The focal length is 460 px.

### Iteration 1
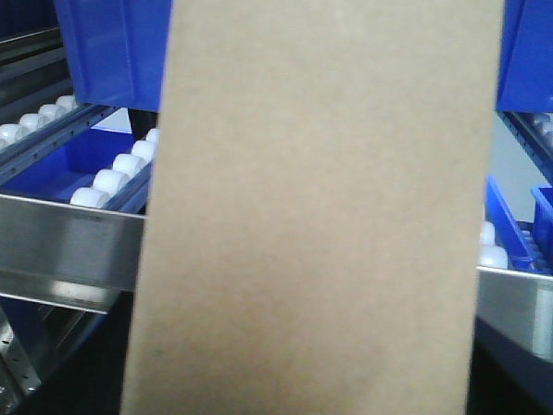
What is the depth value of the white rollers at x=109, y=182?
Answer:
around 16.5in
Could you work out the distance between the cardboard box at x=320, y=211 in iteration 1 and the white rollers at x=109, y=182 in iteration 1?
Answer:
around 15.0in

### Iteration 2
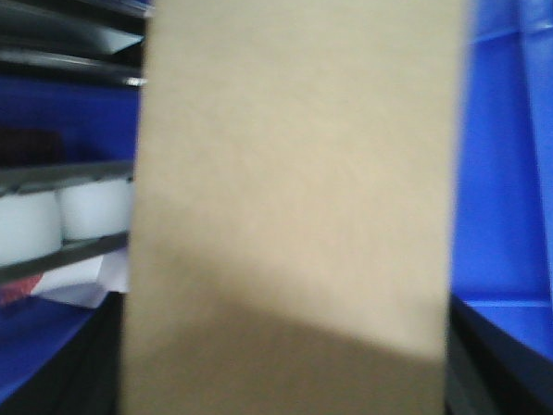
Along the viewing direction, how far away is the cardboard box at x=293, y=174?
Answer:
around 3.0in
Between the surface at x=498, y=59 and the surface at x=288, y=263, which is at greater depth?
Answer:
the surface at x=498, y=59
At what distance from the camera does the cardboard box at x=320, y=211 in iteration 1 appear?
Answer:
around 3.0in

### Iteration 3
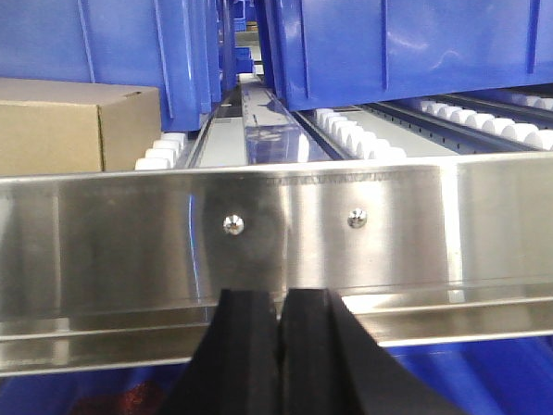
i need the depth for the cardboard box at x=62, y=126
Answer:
around 10.1in
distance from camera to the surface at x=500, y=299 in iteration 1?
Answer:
around 11.8in
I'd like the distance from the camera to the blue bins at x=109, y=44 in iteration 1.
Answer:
around 20.8in
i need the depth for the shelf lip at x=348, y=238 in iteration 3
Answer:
around 8.1in
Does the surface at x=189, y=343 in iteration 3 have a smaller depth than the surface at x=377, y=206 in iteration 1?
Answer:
no
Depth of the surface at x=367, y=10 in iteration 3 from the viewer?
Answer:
around 20.8in
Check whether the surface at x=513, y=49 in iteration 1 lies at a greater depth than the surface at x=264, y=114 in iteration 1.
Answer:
yes
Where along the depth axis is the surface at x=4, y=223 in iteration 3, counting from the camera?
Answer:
around 7.6in
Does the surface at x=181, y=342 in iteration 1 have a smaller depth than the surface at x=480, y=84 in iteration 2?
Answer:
yes
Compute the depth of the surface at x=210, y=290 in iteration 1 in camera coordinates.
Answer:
around 3.0in
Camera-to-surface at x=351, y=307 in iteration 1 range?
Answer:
around 3.0in
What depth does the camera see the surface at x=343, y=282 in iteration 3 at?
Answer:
around 8.3in
